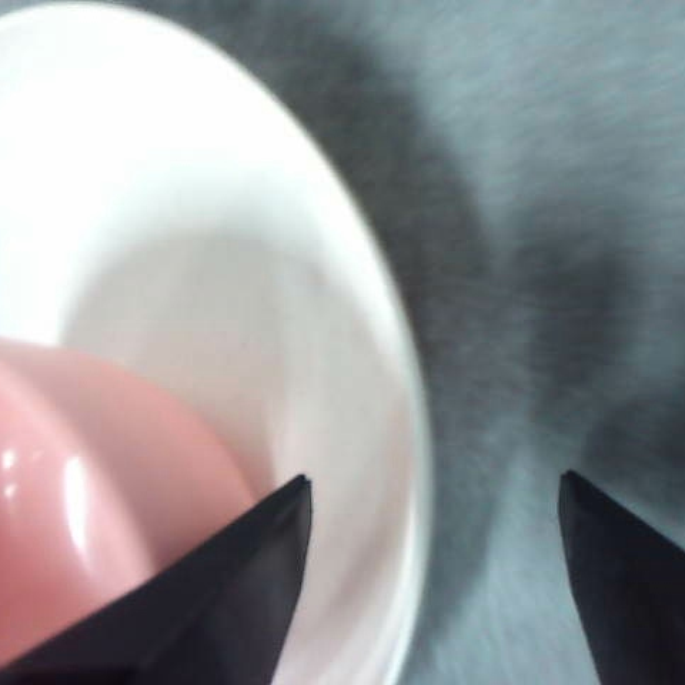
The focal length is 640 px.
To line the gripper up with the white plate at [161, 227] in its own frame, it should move 69 millimetres to the left and 40 millimetres up.
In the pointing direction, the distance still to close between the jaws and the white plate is 57 millimetres.
